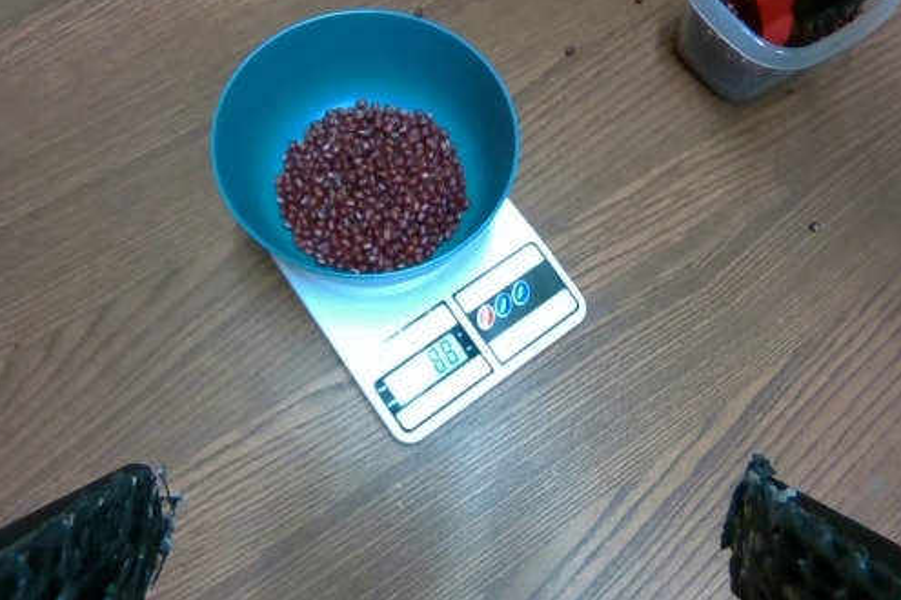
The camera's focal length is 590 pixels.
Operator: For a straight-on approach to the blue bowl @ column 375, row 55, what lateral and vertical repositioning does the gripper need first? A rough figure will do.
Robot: To line the gripper up with the blue bowl @ column 375, row 55, it should move 5 centimetres left and 4 centimetres up.
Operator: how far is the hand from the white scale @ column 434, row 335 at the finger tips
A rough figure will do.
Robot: The white scale @ column 434, row 335 is located 28 centimetres from the end effector's fingertips.
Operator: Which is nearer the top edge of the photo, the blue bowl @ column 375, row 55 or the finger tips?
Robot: The blue bowl @ column 375, row 55 is nearer the top of the photo than the finger tips.
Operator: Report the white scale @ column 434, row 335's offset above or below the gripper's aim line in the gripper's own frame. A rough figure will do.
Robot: The up/down move of the end effector in its own frame that lines it up with the white scale @ column 434, row 335 is 12 centimetres down.
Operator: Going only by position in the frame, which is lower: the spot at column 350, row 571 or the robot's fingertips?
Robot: In the frame, the spot at column 350, row 571 appears lower than the robot's fingertips.
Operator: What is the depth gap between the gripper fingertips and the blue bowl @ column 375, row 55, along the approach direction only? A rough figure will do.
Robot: The blue bowl @ column 375, row 55 lies ahead of the gripper tips, along the gripper axis, by 33 centimetres.
